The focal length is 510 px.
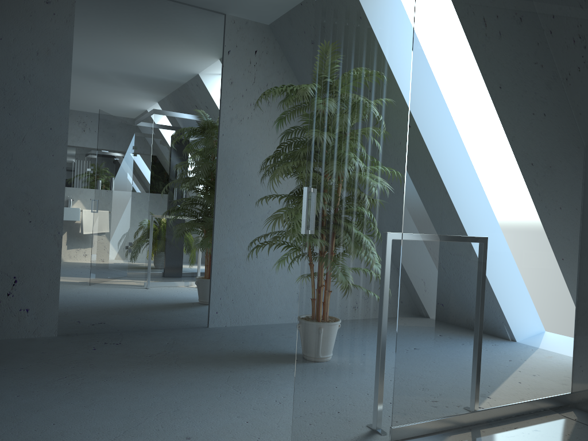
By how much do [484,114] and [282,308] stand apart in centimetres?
319

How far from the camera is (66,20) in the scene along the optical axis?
349cm

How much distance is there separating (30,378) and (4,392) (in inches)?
8.7

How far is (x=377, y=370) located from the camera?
1.54m

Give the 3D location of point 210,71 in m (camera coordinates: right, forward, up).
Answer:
(-0.66, 4.02, 1.18)

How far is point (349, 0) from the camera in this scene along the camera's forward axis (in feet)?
5.29

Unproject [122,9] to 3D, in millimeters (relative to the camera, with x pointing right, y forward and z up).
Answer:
(-1240, 3684, 1527)

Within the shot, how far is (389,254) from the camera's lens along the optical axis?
1536 mm

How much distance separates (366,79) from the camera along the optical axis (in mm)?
1580

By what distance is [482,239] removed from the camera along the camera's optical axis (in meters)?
1.42

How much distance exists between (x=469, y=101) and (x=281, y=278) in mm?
3089

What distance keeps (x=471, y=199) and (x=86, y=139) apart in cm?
296

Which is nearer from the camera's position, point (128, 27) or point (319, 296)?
point (319, 296)

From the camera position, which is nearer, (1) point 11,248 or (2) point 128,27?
(1) point 11,248

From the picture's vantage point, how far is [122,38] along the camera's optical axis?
369 cm

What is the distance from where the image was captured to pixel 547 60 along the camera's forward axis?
136 centimetres

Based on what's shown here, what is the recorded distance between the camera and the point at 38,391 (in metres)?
2.46

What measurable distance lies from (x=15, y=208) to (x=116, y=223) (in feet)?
2.15

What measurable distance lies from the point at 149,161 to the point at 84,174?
466mm

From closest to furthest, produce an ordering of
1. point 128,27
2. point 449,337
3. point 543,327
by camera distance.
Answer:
point 543,327
point 449,337
point 128,27

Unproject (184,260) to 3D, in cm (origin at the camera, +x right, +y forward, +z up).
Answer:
(-85, 396, -31)

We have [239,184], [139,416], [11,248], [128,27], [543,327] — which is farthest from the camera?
[239,184]

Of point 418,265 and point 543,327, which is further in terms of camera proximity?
point 418,265
